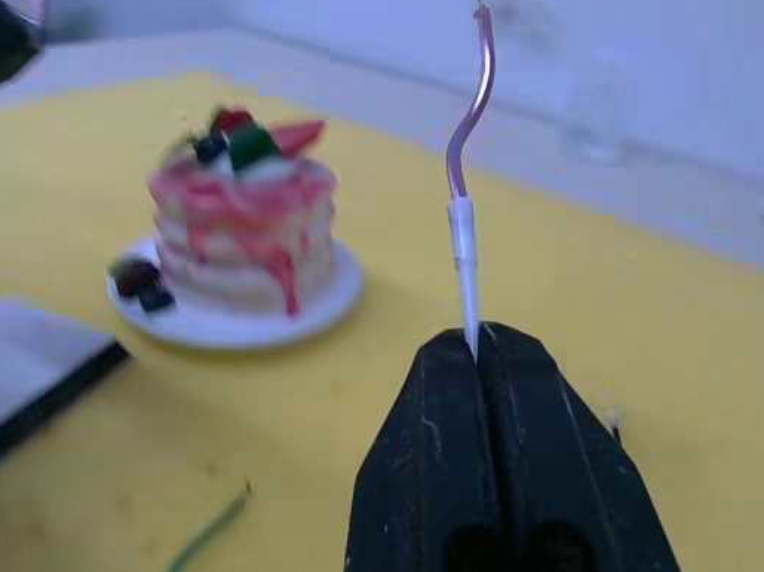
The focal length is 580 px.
Operator: need width of the cake at (244, 215)
(in m)
Robot: 0.08m.
Operator: What's the range from the camera to the cake at (244, 215), in m?
Robot: 0.24m.
